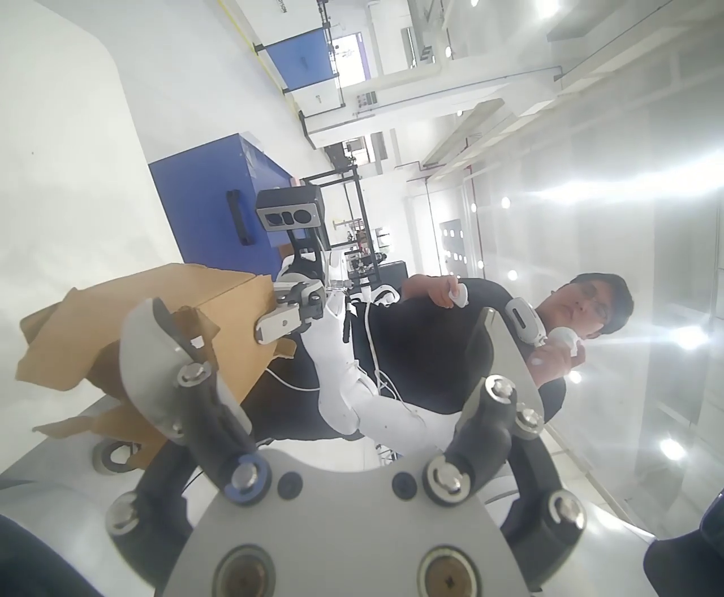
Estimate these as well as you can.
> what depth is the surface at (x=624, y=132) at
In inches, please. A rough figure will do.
About 155 inches.
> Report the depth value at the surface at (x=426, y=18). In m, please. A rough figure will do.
About 4.73 meters.
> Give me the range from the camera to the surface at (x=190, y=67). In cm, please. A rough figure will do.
About 203 centimeters.
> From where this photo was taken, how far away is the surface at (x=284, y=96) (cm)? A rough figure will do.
About 472 centimeters.
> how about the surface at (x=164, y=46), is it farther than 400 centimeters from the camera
No.
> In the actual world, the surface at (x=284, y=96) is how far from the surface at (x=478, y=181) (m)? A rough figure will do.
About 5.05 meters.
